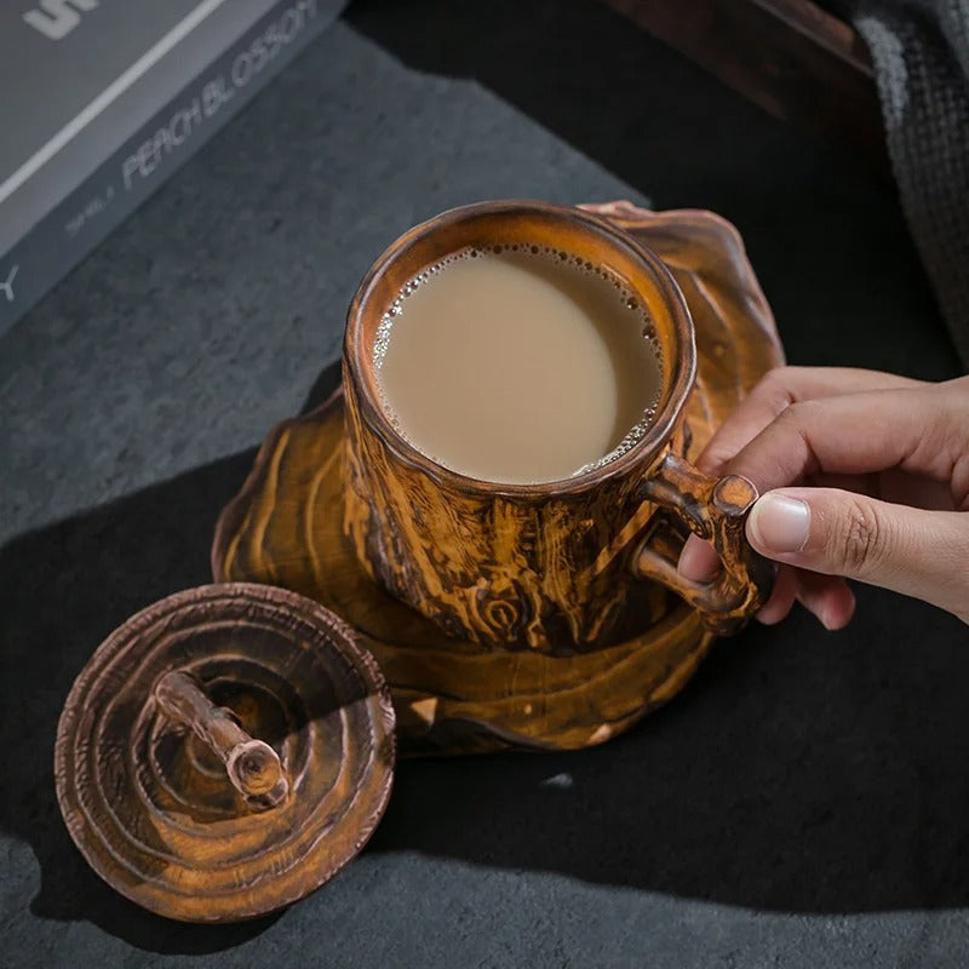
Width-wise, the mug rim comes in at 8.4 centimeters.
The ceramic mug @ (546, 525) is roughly 9.6 centimeters across.
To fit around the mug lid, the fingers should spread 9.2 centimeters.
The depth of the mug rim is 48.2 centimeters.
